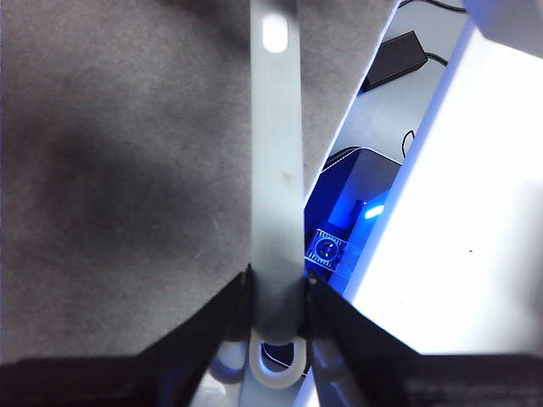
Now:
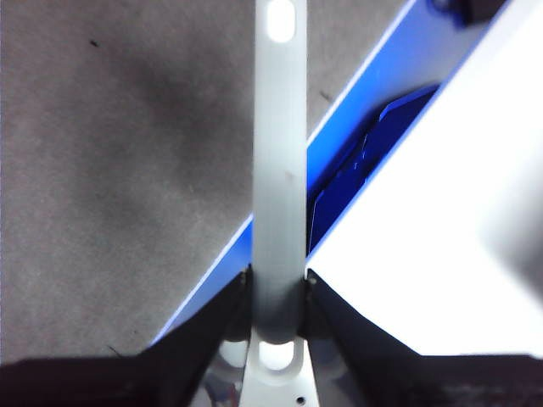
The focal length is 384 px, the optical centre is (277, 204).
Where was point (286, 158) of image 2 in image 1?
moved
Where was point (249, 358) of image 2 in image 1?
moved
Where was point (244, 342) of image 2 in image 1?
moved
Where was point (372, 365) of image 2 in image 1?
on the gripper
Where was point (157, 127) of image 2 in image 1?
hidden
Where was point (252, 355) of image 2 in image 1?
moved
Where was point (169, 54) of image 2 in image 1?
[43, 299]
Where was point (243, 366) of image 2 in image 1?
moved
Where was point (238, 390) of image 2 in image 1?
moved
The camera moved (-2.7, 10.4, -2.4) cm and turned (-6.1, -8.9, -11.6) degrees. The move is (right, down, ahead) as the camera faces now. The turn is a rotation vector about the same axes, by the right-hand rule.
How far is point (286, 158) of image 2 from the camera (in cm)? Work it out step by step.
Match in image 1: it moved, so can't triangulate
Estimated depth ~ 11.4 cm
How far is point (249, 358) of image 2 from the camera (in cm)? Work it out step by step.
Match in image 1: it moved, so can't triangulate
Estimated depth ~ 12.1 cm
